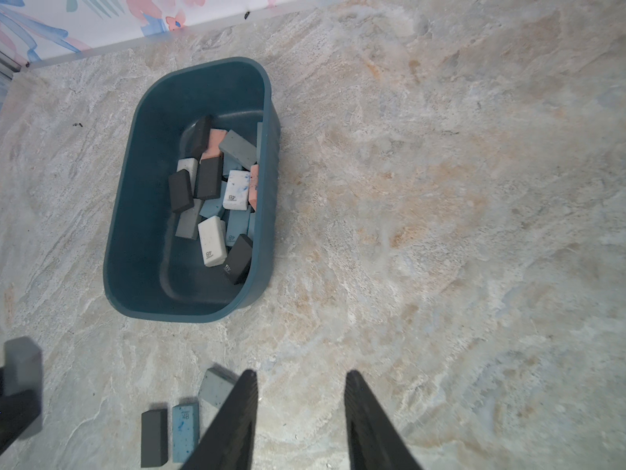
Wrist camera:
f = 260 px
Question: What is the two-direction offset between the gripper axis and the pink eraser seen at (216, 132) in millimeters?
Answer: Needs 108mm left and 48mm up to point at the pink eraser seen at (216, 132).

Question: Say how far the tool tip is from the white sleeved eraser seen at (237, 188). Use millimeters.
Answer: Around 226mm to the white sleeved eraser seen at (237, 188).

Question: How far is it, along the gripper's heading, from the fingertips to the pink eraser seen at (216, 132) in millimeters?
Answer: Estimated 276mm.

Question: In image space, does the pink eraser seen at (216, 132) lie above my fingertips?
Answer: Yes.

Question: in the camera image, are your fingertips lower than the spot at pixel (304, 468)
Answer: No.

